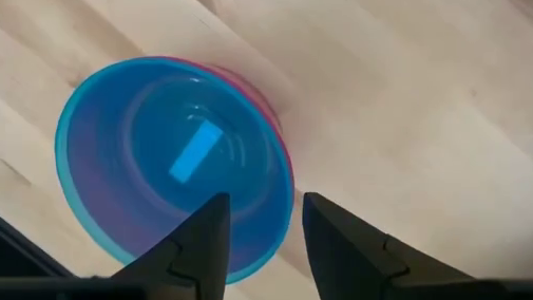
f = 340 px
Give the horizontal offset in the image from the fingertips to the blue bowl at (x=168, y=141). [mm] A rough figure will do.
51 mm to the left

